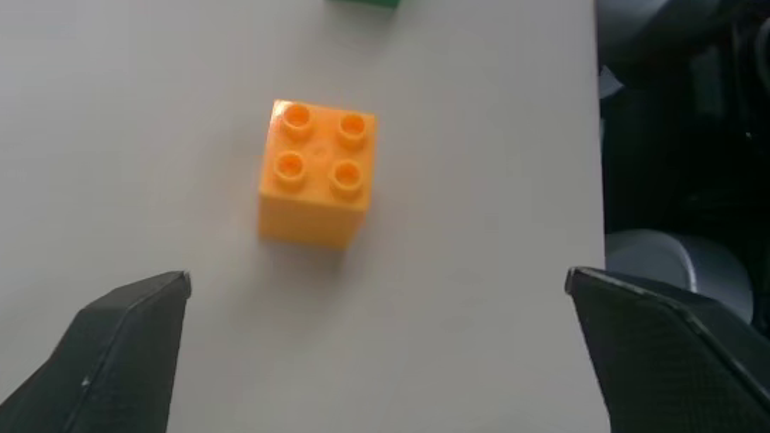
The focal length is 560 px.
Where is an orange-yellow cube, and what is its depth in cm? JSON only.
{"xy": [320, 150], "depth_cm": 16.0}
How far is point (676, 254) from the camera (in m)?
0.325
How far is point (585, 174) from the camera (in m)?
0.205
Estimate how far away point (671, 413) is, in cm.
7.2
